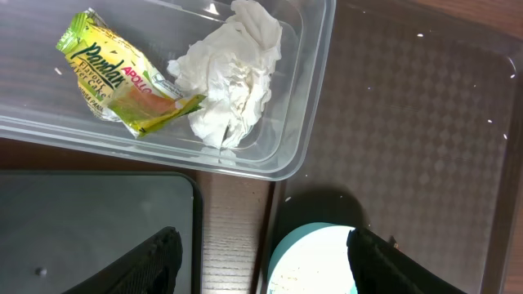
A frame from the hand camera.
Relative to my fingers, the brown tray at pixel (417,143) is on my right.
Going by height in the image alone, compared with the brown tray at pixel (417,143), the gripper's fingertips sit lower.
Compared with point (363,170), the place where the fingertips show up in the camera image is lower.
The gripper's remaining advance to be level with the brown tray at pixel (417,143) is 19.8 centimetres.
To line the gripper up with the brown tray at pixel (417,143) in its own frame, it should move 17.3 centimetres right and 5.4 centimetres down.
